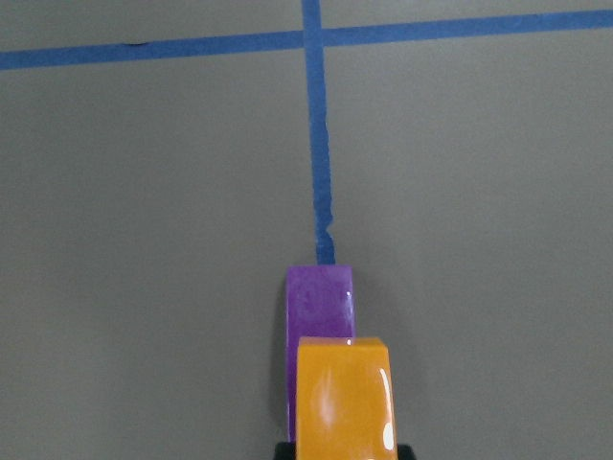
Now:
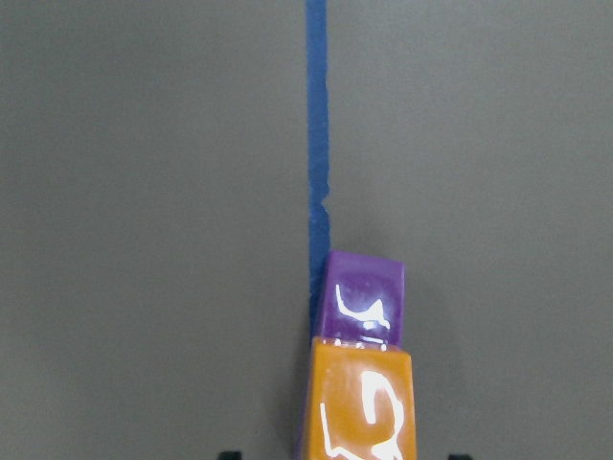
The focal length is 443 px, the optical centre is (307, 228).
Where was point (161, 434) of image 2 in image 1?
[197, 432]
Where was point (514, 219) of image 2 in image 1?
[497, 238]
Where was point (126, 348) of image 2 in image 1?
[165, 360]
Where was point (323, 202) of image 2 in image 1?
[327, 229]
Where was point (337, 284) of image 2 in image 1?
moved
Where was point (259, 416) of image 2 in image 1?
[279, 415]
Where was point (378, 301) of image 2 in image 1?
moved
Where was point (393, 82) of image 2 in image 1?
[385, 121]
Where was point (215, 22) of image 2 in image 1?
[229, 76]
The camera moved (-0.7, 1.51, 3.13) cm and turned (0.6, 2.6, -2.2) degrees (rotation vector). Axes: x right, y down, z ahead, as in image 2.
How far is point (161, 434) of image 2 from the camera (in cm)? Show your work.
Match in image 1: (197, 432)
Lens distortion: small
With the camera's turn undone = (197, 432) rotated by (-0.6, -2.6, 2.2) degrees = (167, 435)
Parallax in x = 167 - 161 = 6 px, too small to triangulate
Depth by eye ≈ 19.3 cm
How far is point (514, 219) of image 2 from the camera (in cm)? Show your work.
Match in image 1: (497, 238)
Lens distortion: small
With the camera's turn undone = (497, 238) rotated by (-0.6, -2.6, 2.2) degrees = (473, 249)
Parallax in x = 473 - 514 = -41 px
Pixels from centre = 473 - 307 = 166 px
Depth = (focal length * move right - pixels from centre * move ahead) / parallax = (443 * (-0.7) - 166 * 3.13) / (-41) = (-310.1 - 519.58) / (-41) = -829.68 / (-41) = 20.2 cm
